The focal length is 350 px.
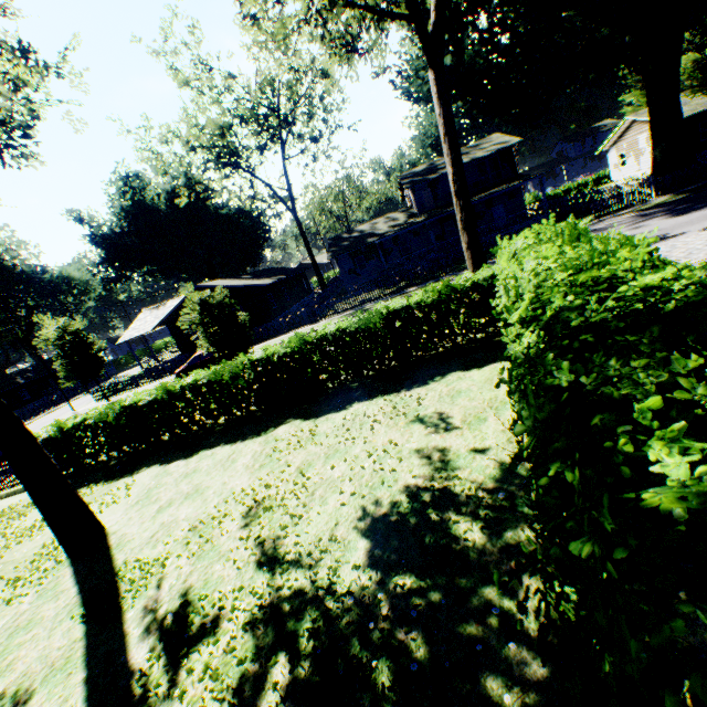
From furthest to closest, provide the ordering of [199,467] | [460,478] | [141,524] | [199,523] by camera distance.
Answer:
[199,467] > [141,524] > [199,523] > [460,478]

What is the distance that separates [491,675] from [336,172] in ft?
232

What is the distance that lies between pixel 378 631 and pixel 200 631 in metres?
2.79

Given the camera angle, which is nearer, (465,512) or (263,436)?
(465,512)

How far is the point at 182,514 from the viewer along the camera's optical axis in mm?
8461

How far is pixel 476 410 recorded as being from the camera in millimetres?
7918

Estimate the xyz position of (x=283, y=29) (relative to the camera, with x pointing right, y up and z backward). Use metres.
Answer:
(-2.25, 10.40, -11.34)

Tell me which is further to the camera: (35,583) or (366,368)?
(366,368)

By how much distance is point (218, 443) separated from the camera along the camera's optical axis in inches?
472

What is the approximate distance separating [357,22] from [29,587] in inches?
758

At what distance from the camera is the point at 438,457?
685cm

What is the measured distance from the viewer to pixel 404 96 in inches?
1230

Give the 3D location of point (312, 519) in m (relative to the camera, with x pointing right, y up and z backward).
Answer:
(-0.76, -3.04, -6.46)

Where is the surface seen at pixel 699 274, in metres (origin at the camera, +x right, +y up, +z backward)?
(2.91, 0.66, -2.97)

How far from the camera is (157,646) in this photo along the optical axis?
518 centimetres

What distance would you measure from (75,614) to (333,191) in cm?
7137

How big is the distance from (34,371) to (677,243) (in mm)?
80012

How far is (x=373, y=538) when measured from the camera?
5.56 m

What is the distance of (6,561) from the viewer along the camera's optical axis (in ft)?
31.5

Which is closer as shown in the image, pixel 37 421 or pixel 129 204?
pixel 37 421

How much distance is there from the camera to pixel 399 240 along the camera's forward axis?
37969 millimetres

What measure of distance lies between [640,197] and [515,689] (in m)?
31.5

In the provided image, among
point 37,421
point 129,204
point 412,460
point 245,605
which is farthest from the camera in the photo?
point 129,204
